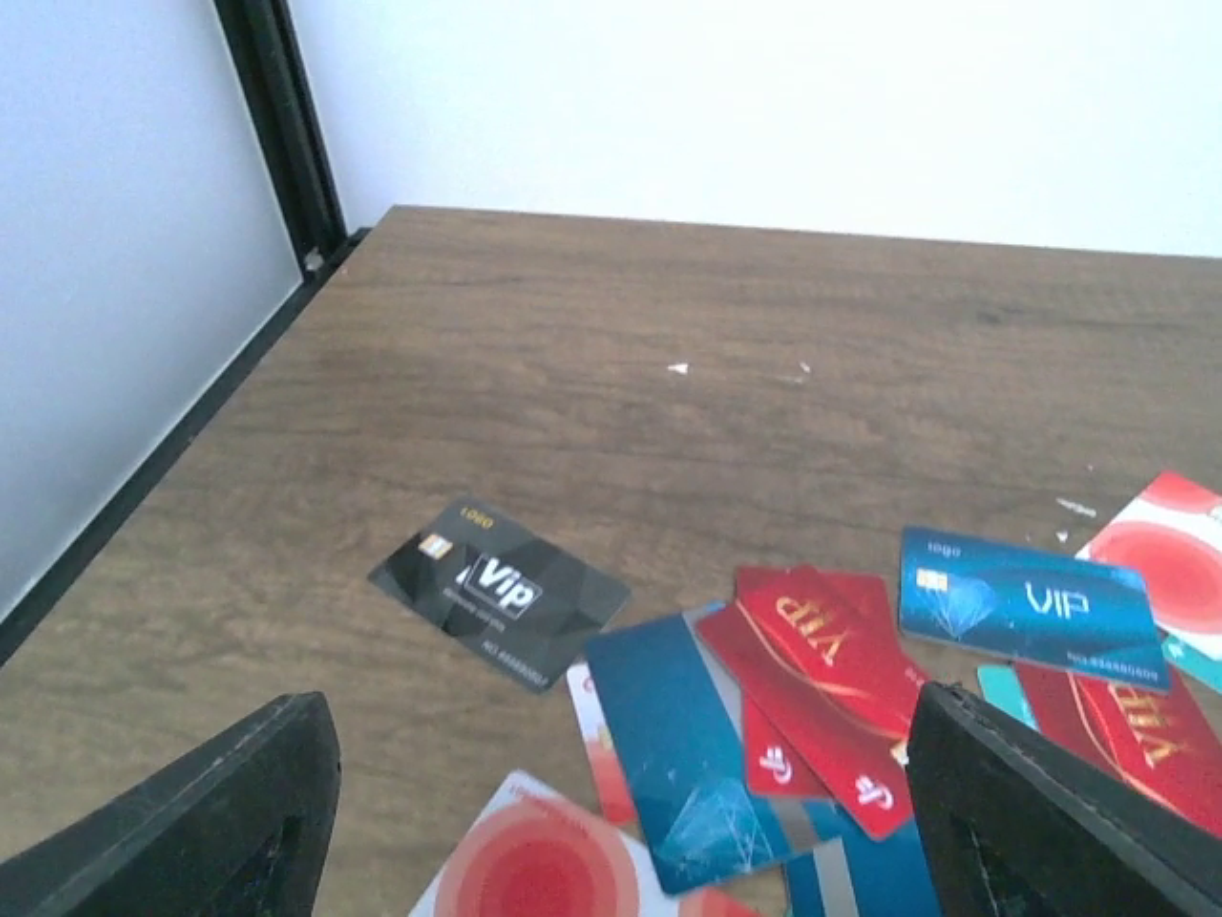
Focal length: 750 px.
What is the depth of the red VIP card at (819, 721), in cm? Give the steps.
Physical size ~ 8.6 cm
Edges: (723, 610), (905, 820)
Apparent size = sqrt((905 - 723)**2 + (820 - 610)**2) = 278 px
Depth = focal length * physical size / apparent size = 750 * 8.6 / 278 = 23.2 cm
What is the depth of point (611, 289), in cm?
43.2
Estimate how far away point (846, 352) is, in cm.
38.5
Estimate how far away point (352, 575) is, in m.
0.281
